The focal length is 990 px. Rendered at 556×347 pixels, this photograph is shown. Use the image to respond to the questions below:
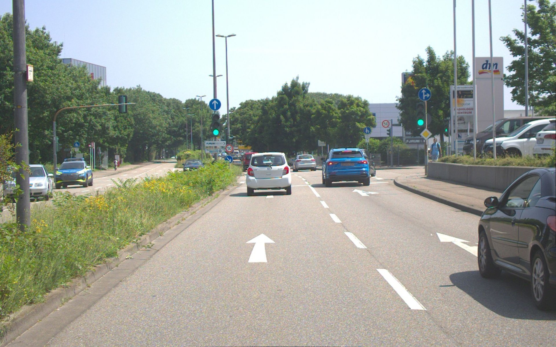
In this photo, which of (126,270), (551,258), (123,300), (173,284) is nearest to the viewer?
(551,258)

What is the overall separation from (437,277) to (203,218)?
11946 mm

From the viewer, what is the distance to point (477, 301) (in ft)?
34.0

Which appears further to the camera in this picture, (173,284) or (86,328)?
(173,284)

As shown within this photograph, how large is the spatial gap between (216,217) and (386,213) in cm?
421

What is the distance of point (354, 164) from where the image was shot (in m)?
40.4

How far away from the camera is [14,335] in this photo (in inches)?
312

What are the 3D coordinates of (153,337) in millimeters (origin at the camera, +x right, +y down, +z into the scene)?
(-1032, 1403, 8369)

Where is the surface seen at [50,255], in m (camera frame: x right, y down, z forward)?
(-2.42, 0.91, 10.62)

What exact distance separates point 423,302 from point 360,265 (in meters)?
3.25

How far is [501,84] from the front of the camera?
4703cm

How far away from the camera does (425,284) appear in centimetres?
1157

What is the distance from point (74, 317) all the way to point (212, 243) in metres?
7.35

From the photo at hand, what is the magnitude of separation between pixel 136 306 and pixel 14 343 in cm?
213

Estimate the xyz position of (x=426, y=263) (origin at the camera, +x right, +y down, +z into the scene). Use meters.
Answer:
(2.08, 1.28, 13.68)

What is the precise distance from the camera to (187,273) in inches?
492

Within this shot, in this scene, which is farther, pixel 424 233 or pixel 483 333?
pixel 424 233

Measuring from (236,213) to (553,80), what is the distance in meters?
30.1

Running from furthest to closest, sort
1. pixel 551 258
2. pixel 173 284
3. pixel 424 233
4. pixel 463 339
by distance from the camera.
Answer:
pixel 424 233
pixel 173 284
pixel 551 258
pixel 463 339

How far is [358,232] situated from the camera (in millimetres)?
18683

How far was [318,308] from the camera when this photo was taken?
383 inches

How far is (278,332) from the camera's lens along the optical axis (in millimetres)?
8481

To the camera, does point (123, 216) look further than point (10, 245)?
Yes
